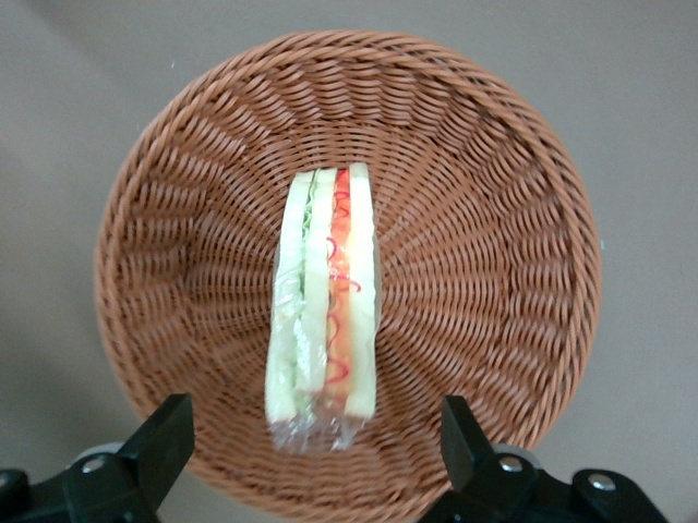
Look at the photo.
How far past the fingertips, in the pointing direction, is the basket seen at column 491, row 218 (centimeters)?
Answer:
13.2 cm
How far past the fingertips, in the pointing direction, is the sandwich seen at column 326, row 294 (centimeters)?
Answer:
4.7 cm
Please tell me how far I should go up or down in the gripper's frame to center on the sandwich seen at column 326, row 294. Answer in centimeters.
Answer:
3.2 cm up
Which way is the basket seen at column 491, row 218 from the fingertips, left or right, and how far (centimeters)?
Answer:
10.6 cm right
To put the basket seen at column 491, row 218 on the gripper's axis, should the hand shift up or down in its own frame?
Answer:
up
